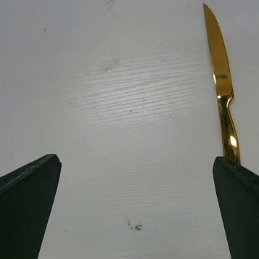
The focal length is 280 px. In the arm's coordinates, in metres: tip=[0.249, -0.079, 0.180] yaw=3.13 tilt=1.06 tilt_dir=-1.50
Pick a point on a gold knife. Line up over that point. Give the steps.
Gold knife: at (222, 89)
Spot straight below the gripper: (162, 170)
Error right in the image: about 0.066 m
Error up in the image: about 0.088 m
Image right, in the arm's axes = (cos(yaw), sin(yaw)) = (cos(3.13), sin(3.13)) = (-1.000, 0.012)
Image up, in the arm's axes = (-sin(yaw), cos(yaw)) = (-0.012, -1.000)
Move = error right * image right + error up * image up = 0.066 * (-1.000, 0.012) + 0.088 * (-0.012, -1.000) = (-0.067, -0.087) m
Goal = tip + move = (0.249, -0.079) + (-0.067, -0.087) = (0.182, -0.166) m
Length of the move = sqrt((-0.067)^2 + (-0.087)^2) = 0.110 m
Lined up to begin with (within 0.02 m)? 0.110 >= 0.02, so no
